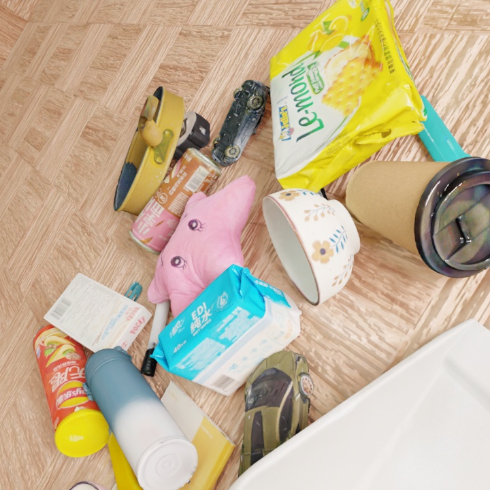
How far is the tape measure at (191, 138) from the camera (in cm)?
93.7
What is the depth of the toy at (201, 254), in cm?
72.9
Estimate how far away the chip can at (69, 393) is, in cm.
85.1
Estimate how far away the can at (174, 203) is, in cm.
85.6
